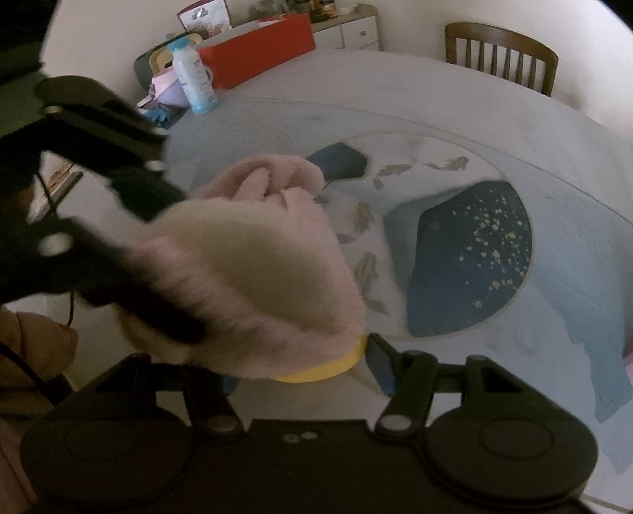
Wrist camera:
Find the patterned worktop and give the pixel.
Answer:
(495, 119)
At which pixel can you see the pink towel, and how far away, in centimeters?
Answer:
(253, 273), 7.6 centimeters
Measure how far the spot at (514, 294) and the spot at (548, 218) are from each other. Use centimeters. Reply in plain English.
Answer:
Between the spot at (514, 294) and the spot at (548, 218), the distance is 10.4 centimeters.
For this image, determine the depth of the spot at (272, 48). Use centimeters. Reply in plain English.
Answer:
The distance between the lens and the spot at (272, 48) is 53.3 centimeters.
